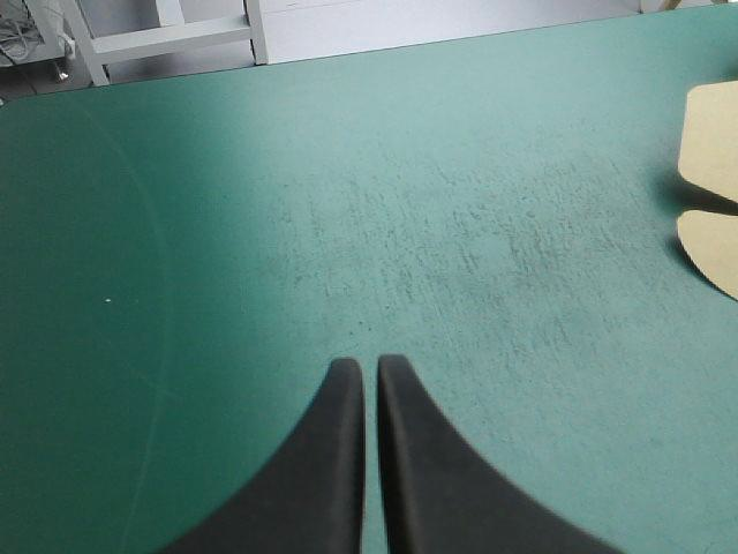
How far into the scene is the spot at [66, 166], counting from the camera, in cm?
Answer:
The estimated depth of the spot at [66, 166] from the camera is 65.0 centimetres.
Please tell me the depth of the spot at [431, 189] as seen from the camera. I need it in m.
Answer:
The camera is separated from the spot at [431, 189] by 0.626 metres.
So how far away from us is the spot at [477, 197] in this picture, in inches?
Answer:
The z-distance from the camera to the spot at [477, 197] is 24.3 inches.
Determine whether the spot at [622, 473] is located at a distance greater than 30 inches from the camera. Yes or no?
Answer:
no
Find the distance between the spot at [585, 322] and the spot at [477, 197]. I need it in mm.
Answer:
As the crow flies, the spot at [585, 322] to the spot at [477, 197] is 175 millimetres.
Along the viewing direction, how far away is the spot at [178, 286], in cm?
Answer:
The spot at [178, 286] sits 54.6 centimetres from the camera.
